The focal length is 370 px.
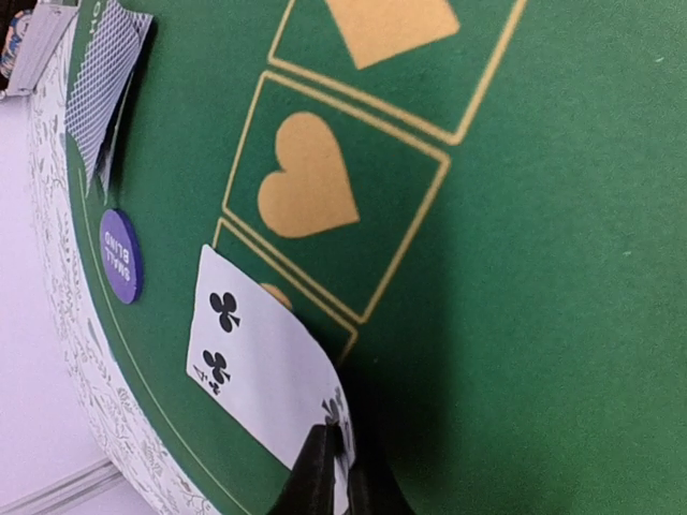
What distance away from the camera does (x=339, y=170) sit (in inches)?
3.13

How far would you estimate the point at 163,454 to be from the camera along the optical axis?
0.670ft

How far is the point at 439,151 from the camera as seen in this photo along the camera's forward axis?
0.217ft

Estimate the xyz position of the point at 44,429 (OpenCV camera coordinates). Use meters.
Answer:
(-0.389, 0.232, 0.331)

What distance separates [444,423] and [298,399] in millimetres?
46

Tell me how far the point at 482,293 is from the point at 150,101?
0.13m

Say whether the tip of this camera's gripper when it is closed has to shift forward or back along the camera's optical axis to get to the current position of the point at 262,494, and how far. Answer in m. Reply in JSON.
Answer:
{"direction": "forward", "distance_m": 0.039}

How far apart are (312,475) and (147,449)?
0.24 m

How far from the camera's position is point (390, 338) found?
0.08 metres

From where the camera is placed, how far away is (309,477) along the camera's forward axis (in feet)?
0.21

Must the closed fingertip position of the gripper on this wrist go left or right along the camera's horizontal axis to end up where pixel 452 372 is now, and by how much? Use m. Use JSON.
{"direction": "right", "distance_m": 0.024}

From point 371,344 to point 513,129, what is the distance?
0.184ft

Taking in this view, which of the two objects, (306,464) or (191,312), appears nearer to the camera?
(306,464)

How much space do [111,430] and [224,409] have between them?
27.6 centimetres

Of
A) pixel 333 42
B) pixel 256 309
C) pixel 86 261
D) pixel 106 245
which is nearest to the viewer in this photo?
pixel 333 42

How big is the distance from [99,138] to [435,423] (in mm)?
168

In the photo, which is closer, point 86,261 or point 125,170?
point 125,170

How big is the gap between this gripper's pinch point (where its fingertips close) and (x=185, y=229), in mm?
85

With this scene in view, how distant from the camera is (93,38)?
13.1 cm

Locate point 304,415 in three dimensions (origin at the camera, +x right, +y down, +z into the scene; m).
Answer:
(-0.011, 0.050, 0.104)

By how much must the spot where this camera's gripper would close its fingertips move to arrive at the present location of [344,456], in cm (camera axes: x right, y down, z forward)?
(0.0, 0.0, -1.0)

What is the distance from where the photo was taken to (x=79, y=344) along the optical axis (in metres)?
0.28

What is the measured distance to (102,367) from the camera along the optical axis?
242 millimetres

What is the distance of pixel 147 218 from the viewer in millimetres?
135

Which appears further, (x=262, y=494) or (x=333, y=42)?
(x=262, y=494)

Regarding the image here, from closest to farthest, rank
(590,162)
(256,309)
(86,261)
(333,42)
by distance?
(590,162) → (333,42) → (256,309) → (86,261)

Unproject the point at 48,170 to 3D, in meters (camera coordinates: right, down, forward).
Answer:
(-0.260, -0.074, 0.248)
